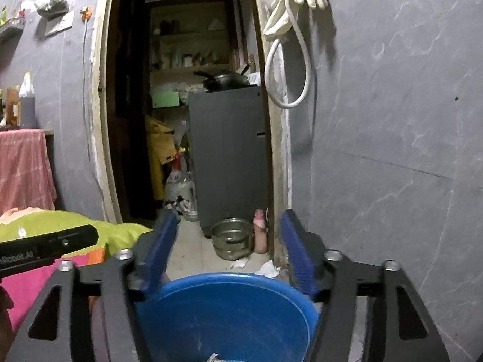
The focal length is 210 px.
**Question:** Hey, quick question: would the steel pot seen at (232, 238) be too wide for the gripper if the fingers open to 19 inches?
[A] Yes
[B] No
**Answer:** B

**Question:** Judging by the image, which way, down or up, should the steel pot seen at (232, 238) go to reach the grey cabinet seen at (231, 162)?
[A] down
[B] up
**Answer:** B

